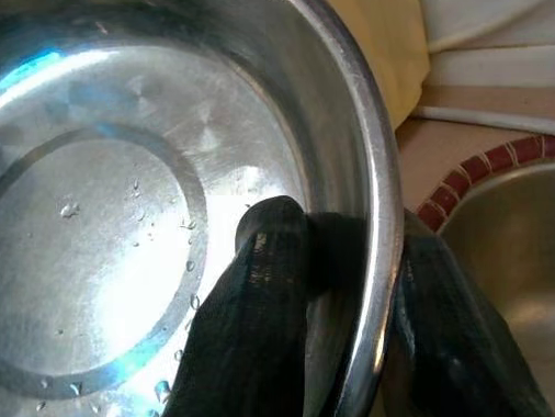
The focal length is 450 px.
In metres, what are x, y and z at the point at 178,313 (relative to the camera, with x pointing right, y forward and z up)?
(-0.027, 0.119, -0.028)

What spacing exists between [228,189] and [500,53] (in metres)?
0.33

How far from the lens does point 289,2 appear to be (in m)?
0.09

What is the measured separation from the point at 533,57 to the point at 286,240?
35.8 centimetres

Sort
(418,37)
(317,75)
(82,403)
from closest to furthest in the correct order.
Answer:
1. (317,75)
2. (82,403)
3. (418,37)

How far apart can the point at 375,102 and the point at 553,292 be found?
321 millimetres

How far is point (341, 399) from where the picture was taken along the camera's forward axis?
6.4 cm

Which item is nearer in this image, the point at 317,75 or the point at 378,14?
the point at 317,75

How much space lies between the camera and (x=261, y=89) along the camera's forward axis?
124 mm

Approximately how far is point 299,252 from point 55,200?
10.1 centimetres

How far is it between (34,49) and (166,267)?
0.292ft

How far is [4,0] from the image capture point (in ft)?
0.44

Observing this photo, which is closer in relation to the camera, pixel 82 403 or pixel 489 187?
pixel 82 403

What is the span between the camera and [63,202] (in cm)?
13.9

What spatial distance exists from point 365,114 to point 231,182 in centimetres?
5.7

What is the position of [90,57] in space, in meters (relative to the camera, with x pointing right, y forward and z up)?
(-0.063, 0.146, 0.051)

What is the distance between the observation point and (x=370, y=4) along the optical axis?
285mm

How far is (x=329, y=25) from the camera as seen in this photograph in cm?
8.6

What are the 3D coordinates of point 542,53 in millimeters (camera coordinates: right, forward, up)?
(212, 329, 124)

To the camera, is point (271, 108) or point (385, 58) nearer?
point (271, 108)

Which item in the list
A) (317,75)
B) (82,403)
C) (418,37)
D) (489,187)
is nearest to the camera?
(317,75)

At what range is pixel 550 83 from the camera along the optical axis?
33.9 centimetres

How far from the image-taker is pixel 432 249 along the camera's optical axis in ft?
0.23
